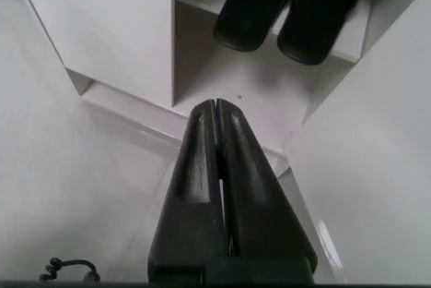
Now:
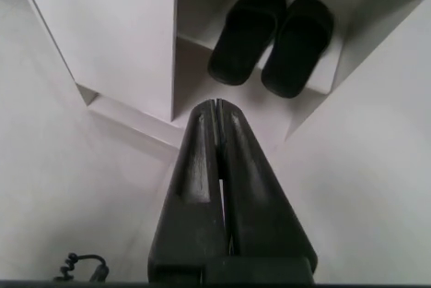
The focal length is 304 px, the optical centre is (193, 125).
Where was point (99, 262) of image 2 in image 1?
[89, 269]
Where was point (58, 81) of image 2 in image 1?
[49, 73]
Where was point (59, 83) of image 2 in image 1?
[50, 74]
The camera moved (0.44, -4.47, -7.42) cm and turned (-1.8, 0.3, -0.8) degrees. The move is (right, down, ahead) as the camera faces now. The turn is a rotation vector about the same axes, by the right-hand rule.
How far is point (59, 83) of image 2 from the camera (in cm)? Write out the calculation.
In image 1: (50, 74)
Lens distortion: small
With the camera's turn undone = (50, 74) rotated by (1.8, -0.3, 0.8) degrees = (48, 62)
Shift in y = 62 - 83 = -21 px
Pixels from centre = 62 - 125 = -63 px
Depth = (focal length * move down - pixels from centre * move ahead) / shift = (304 * (-4.47) - (-63) * (-7.42)) / (-21) = (-1358.88 - 467.46) / (-21) = -1826.34 / (-21) = 87.0 cm
